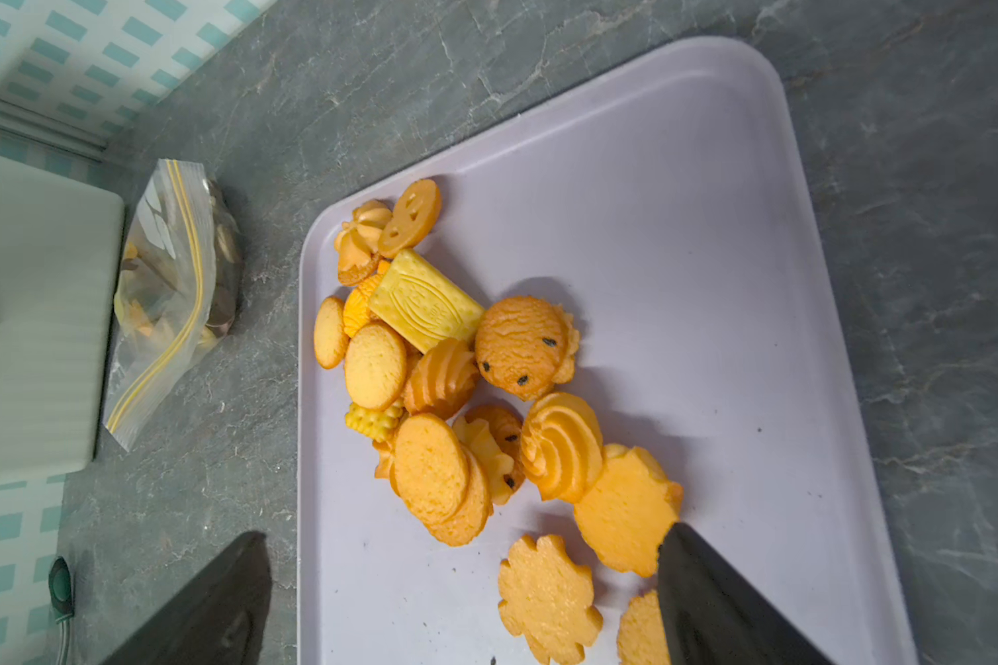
- depth of the tray
In inches, please. Leave out the unit.
= 7.5
- depth of the bag at column 183, row 263
In inches, please. Leave out the unit.
= 11.8
- Give the true size of the bag at column 183, row 263 along its longest axis. In inches, please. Leave out the unit.
= 5.5
- Kindly provide the distance between the tray at column 629, row 205 and the bag at column 183, row 263. In inches, please. Leave out the unit.
= 11.0
